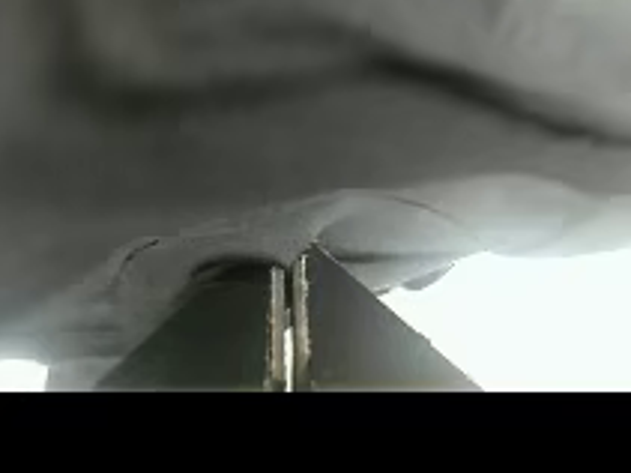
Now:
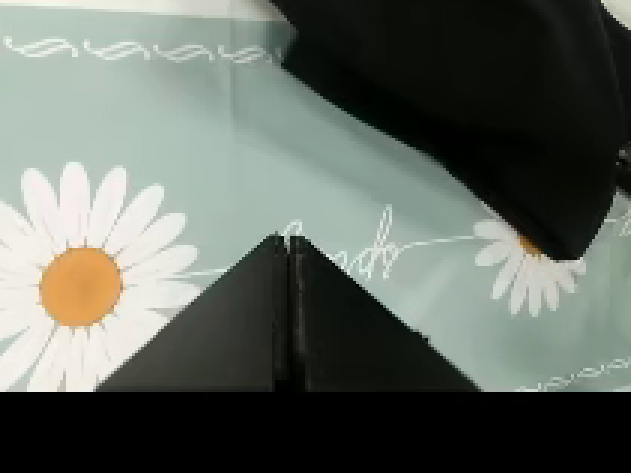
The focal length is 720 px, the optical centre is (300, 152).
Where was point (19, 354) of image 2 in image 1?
out of view
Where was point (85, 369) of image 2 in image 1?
out of view
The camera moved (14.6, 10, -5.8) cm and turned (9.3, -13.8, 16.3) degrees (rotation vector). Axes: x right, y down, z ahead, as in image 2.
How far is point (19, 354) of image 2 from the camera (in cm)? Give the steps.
In image 1: out of view, so can't triangulate
Depth by eye ≈ 32.8 cm
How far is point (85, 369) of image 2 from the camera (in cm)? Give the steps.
In image 1: out of view, so can't triangulate
Depth by eye ≈ 34.3 cm
